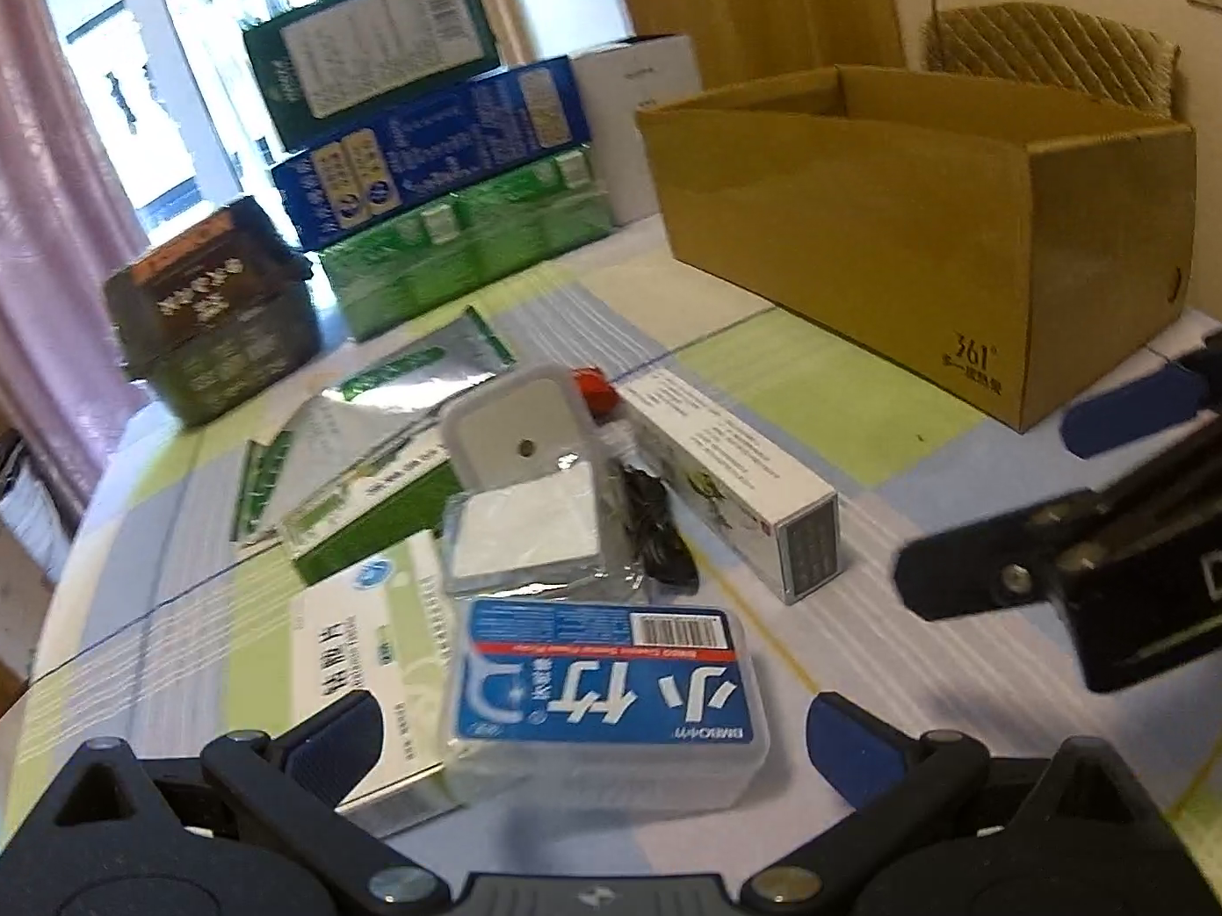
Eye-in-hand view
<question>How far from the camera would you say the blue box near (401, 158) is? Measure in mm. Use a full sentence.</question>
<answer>From where the picture was taken, the blue box near (401, 158) is about 478 millimeters away.</answer>
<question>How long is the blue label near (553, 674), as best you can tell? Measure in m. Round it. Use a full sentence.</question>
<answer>A ruler laid along the blue label near (553, 674) would read about 0.07 meters.</answer>
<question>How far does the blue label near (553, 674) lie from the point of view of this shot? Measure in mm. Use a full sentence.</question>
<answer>From the viewpoint of this photo, the blue label near (553, 674) is 167 millimeters away.</answer>
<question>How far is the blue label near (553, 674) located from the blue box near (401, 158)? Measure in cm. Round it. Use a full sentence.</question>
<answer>The distance of the blue label near (553, 674) from the blue box near (401, 158) is about 50 centimeters.</answer>
